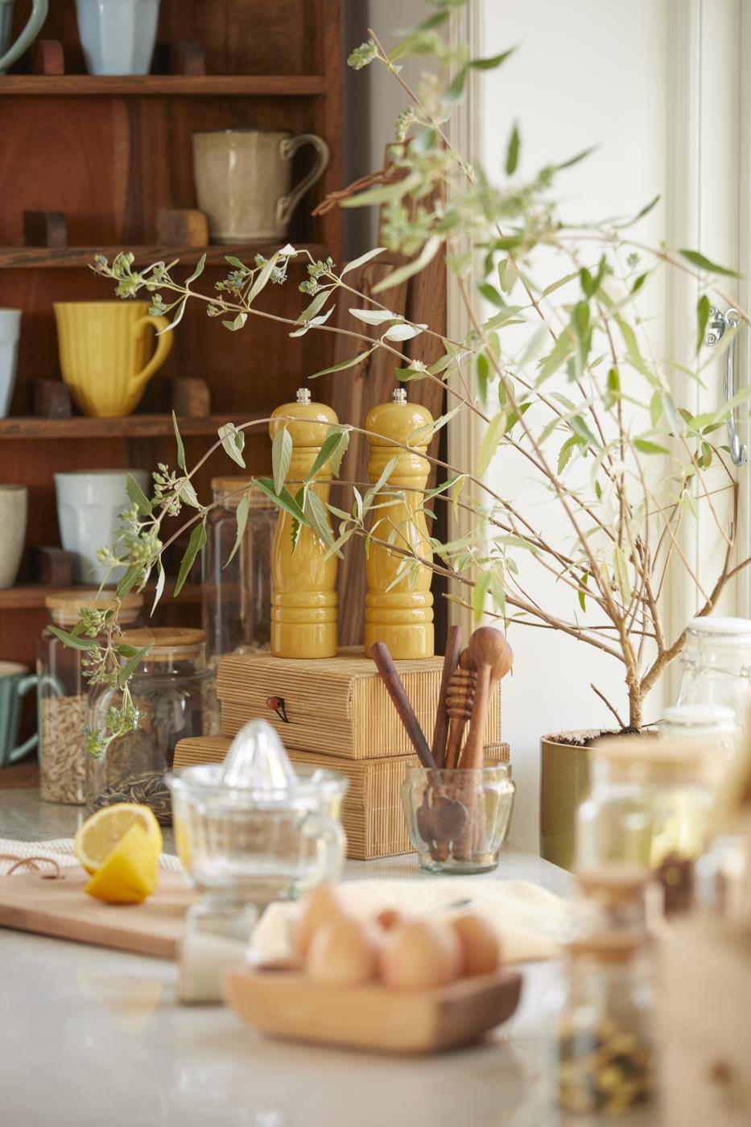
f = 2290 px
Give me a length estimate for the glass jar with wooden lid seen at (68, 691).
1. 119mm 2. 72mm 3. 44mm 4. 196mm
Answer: 4.
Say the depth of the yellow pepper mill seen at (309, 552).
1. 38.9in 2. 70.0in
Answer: 2.
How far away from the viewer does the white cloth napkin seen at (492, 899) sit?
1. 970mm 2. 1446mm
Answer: 2.
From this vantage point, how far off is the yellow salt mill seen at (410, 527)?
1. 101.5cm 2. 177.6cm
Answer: 2.
